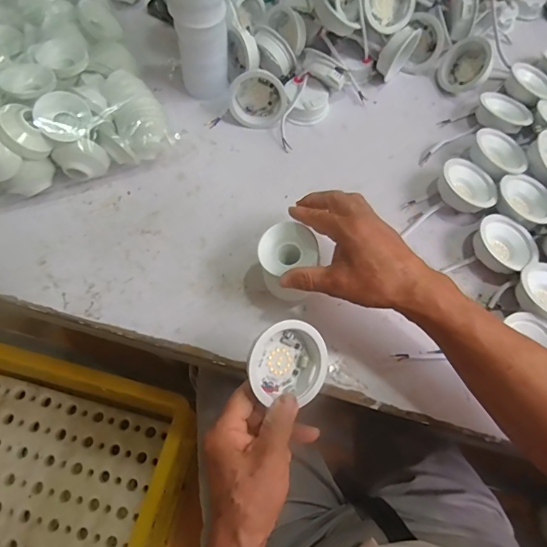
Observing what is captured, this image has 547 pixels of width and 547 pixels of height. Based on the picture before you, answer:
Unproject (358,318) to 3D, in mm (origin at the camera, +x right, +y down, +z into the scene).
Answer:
(91, 48, 443)

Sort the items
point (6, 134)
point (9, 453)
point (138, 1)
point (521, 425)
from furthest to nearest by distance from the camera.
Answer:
point (9, 453) > point (138, 1) > point (6, 134) > point (521, 425)

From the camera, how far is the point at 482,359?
317mm

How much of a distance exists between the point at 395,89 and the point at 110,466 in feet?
3.388

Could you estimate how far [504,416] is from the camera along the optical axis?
0.326m

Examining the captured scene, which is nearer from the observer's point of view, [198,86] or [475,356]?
[475,356]

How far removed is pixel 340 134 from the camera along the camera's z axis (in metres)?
0.549

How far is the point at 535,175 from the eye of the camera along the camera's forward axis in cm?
50.7

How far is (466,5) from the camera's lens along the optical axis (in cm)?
54.5

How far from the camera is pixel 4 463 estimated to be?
3.331ft

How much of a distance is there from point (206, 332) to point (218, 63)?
1.114 ft

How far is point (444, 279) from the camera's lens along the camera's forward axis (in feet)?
1.123

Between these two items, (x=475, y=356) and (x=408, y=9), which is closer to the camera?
(x=475, y=356)

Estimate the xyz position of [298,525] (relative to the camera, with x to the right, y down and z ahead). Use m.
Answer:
(0.028, 0.282, 0.464)

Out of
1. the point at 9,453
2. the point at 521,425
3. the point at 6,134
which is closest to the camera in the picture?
the point at 521,425

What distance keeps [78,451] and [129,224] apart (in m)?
0.814

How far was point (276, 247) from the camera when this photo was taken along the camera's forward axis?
1.314 feet

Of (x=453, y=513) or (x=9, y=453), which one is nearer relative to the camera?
(x=453, y=513)

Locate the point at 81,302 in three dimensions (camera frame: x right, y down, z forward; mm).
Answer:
(-204, 30, 442)

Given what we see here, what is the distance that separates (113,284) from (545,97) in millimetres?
596

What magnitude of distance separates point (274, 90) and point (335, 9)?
0.392 feet

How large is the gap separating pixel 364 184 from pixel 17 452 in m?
1.059

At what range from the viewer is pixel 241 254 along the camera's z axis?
469 mm
